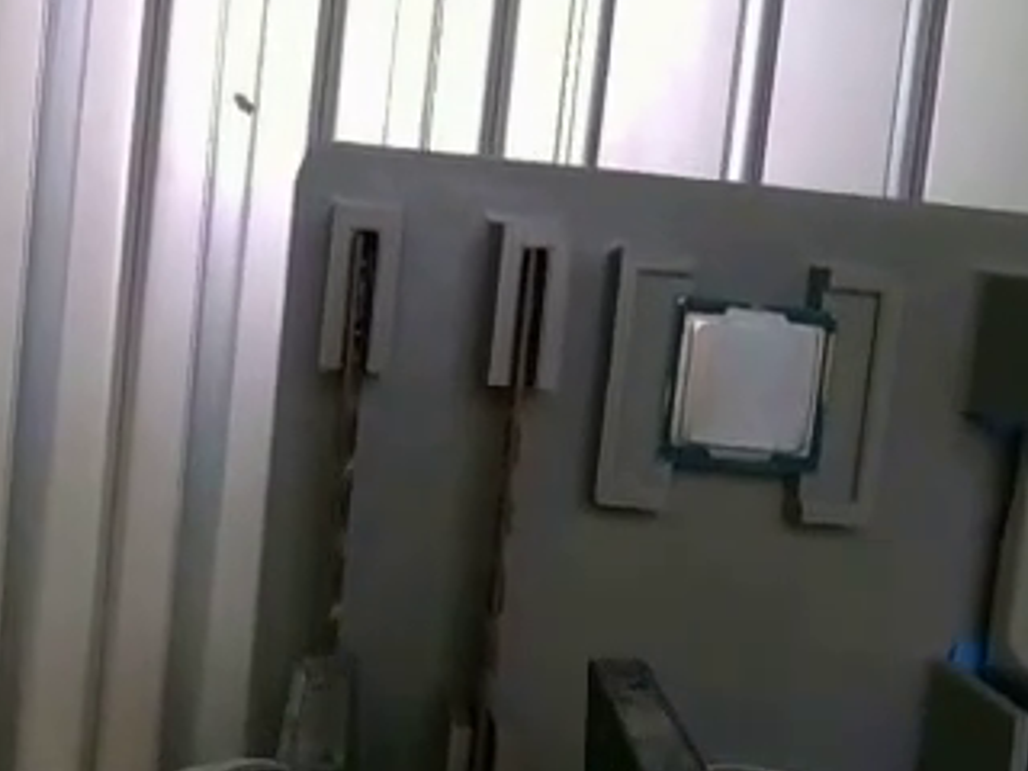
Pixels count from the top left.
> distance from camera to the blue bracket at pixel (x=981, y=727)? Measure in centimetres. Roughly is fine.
28 cm
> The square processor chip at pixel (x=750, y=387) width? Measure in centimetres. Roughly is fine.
3 cm
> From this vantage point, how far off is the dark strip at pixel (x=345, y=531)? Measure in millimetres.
292 mm
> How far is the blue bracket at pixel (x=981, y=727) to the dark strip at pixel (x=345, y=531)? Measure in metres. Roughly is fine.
0.15 m
